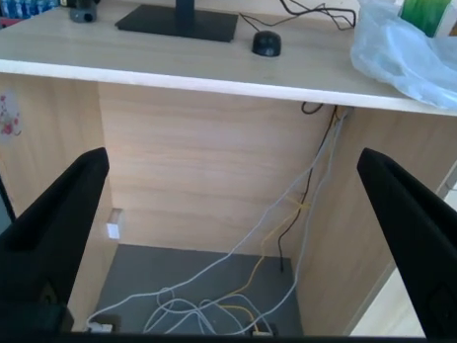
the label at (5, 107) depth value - 0.568 m
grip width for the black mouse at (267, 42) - 0.047 m
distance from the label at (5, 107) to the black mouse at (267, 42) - 0.479 m
